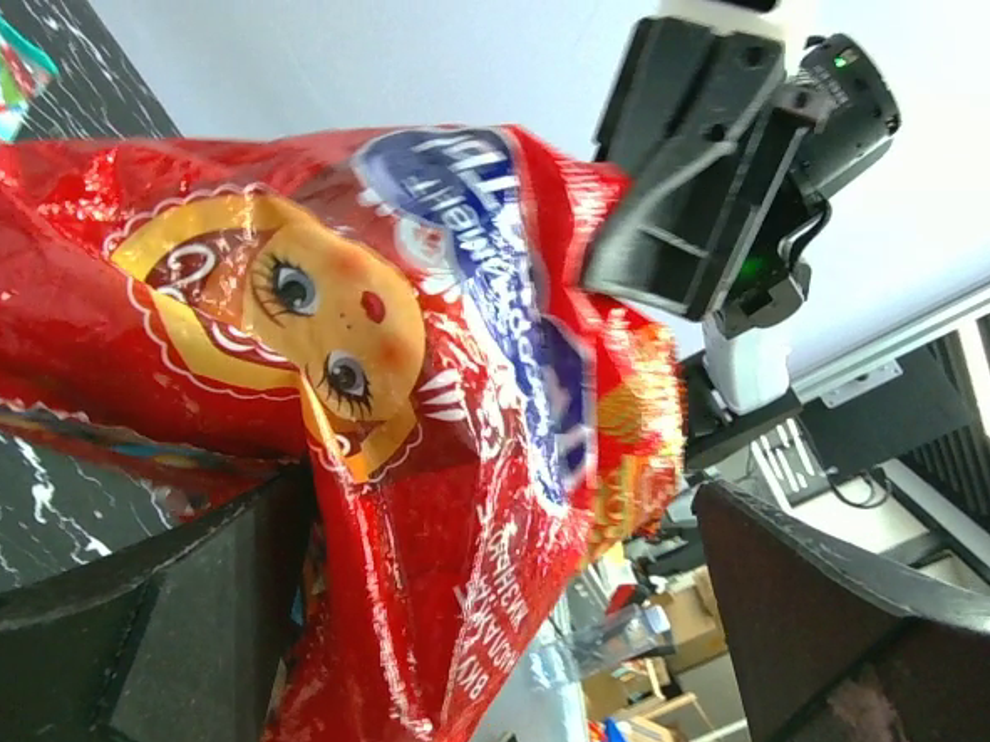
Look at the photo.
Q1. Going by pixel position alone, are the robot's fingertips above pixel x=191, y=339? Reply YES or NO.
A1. NO

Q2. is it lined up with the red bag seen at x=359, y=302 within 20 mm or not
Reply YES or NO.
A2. NO

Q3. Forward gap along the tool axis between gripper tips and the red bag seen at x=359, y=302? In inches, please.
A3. 0.6 in

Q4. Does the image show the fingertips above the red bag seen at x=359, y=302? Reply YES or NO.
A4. NO

